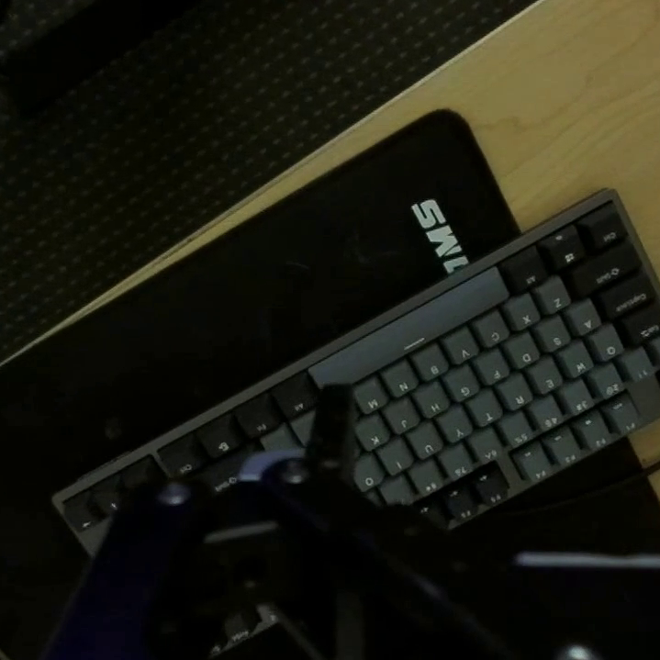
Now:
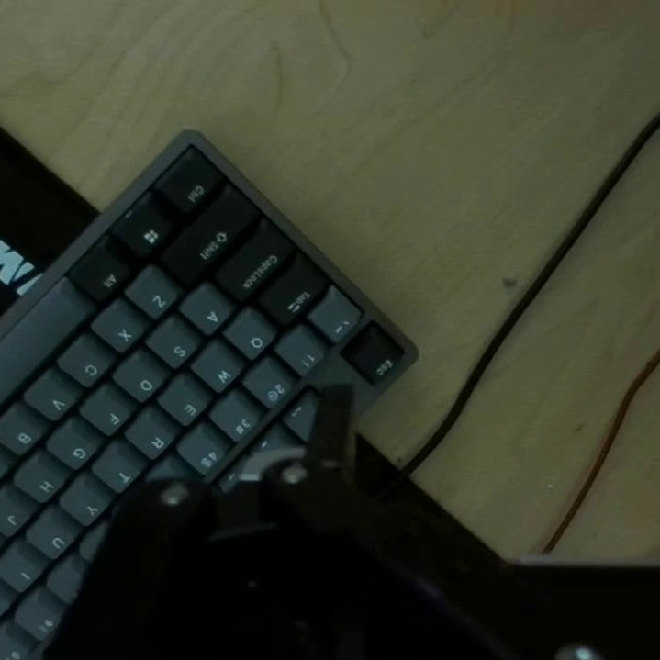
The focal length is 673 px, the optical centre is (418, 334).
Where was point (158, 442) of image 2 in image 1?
[520, 399]
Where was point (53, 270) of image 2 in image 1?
[488, 259]
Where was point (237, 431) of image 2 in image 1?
[577, 408]
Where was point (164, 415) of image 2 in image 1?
[527, 382]
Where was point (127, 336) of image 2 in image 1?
[527, 320]
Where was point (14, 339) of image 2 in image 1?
[450, 299]
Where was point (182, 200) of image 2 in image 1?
[599, 238]
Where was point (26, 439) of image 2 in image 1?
[435, 370]
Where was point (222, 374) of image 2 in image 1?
[580, 366]
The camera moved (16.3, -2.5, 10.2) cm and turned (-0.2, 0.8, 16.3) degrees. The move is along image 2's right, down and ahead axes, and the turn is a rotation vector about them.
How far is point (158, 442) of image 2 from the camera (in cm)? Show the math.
Match in image 1: (520, 399)
Lens distortion: small
Without the rotation = (520, 399) rotated by (0.2, -0.8, -16.3) degrees = (524, 367)
Shift in x = 524 - 158 = 366 px
Pixels from centre = 524 - 418 = 106 px
Depth = (focal length · move right - pixels from centre · move ahead) / shift = (673 · 16.3 - 106 · 10.2) / 366 = (10969.9 - 1081.2) / 366 = 9888.7 / 366 = 27.0 cm
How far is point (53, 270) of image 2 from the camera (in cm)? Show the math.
Match in image 1: (488, 259)
Lens distortion: small
Without the rotation = (488, 259) rotated by (0.2, -0.8, -16.3) degrees = (455, 241)
Shift in x = 455 - 53 = 402 px
Pixels from centre = 455 - 418 = 37 px
Depth = (focal length · move right - pixels from centre · move ahead) / shift = (673 · 16.3 - 37 · 10.2) / 402 = (10969.9 - 377.4) / 402 = 10592.5 / 402 = 26.3 cm
